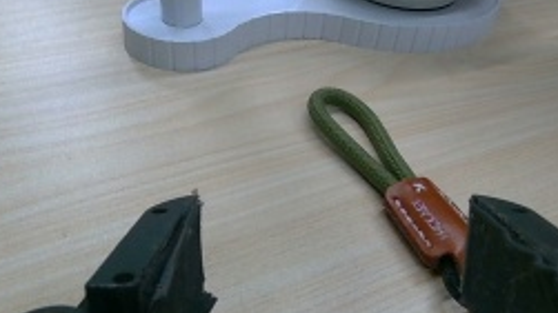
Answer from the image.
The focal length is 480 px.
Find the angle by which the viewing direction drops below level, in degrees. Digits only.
41
